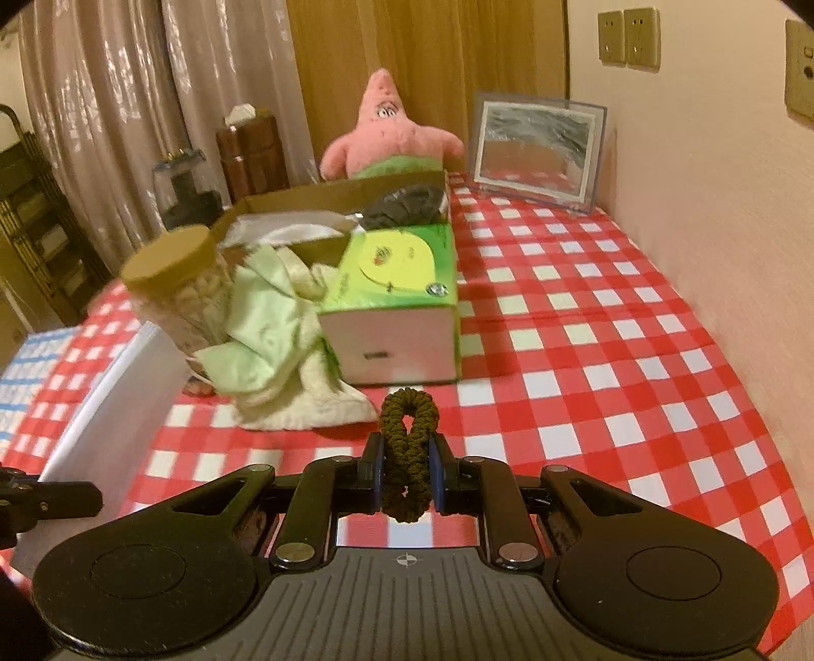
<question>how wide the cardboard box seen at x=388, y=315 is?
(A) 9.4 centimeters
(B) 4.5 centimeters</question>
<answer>A</answer>
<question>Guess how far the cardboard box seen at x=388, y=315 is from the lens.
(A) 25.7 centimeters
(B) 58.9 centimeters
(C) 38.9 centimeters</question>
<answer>A</answer>
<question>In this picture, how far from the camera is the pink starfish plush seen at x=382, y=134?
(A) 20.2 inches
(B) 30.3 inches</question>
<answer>A</answer>
